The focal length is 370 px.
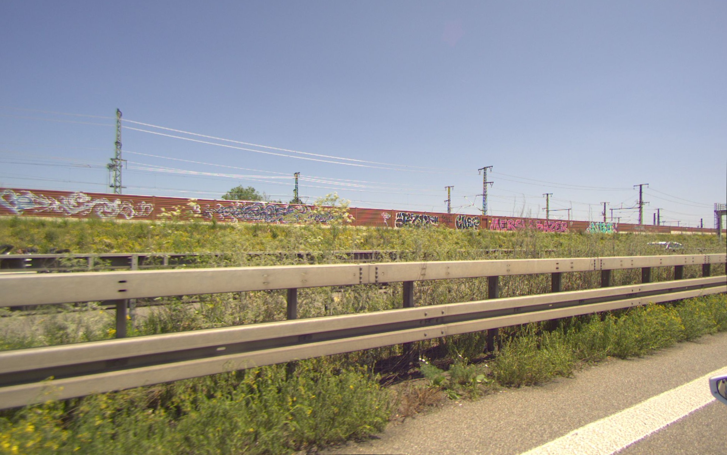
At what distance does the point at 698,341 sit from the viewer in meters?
5.21

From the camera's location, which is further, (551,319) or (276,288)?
(551,319)

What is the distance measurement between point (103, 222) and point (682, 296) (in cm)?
3401

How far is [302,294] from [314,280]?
1279 millimetres

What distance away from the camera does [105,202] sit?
100 feet

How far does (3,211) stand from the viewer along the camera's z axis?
27.4m

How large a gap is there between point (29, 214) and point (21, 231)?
360 centimetres

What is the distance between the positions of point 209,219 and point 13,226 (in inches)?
519

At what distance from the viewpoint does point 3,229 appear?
24.9 meters

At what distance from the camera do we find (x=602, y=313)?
492 centimetres

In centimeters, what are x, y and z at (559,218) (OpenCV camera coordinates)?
(3187, -189, 6147)

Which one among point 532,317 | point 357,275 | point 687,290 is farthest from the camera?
point 687,290

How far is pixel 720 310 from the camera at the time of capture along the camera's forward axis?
6138 millimetres

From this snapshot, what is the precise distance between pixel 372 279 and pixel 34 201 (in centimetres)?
3543

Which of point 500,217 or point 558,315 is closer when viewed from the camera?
point 558,315

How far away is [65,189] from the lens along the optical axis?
29.3 meters

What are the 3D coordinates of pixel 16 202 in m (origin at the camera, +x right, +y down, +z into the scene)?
(-26.06, -1.98, 27.78)

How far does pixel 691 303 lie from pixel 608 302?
1874mm

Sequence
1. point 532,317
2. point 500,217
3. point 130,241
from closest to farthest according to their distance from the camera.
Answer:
1. point 532,317
2. point 130,241
3. point 500,217

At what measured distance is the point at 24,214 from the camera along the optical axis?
2686cm

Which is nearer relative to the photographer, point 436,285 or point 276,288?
point 276,288

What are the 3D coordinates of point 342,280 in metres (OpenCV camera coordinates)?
(-0.22, 0.45, 3.46)

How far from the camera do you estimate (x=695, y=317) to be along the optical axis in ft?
18.7
